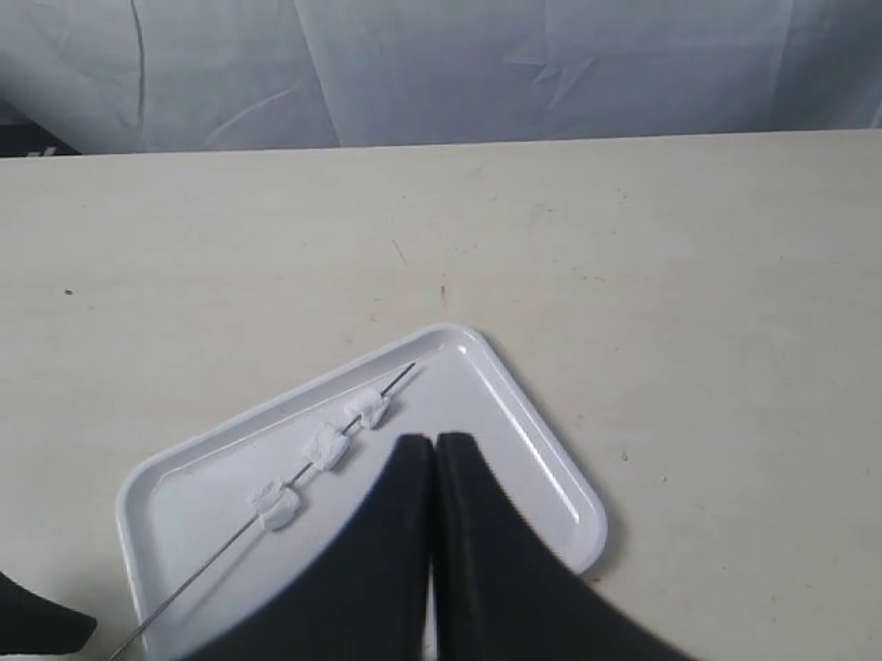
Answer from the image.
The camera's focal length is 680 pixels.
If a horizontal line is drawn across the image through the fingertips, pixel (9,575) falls below it.
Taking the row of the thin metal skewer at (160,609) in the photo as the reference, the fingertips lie above it.
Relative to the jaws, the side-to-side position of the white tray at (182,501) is 160 mm to the left.
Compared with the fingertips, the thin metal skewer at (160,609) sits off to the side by 157 mm to the left.
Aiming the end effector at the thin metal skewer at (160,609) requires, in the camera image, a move down.
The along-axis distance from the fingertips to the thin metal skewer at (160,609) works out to 208 mm.
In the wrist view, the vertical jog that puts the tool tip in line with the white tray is 202 mm down.
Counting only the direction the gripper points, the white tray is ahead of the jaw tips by 266 mm.
